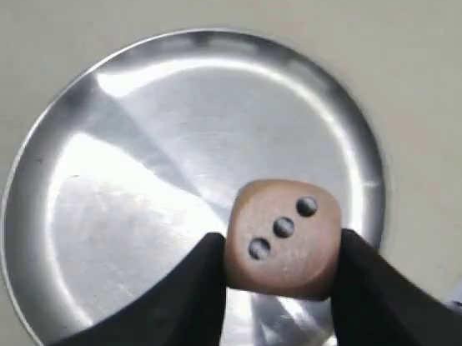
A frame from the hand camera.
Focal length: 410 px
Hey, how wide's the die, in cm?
2.9 centimeters

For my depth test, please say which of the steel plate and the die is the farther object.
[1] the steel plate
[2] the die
1

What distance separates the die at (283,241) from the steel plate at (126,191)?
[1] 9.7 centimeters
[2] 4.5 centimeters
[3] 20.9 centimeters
3

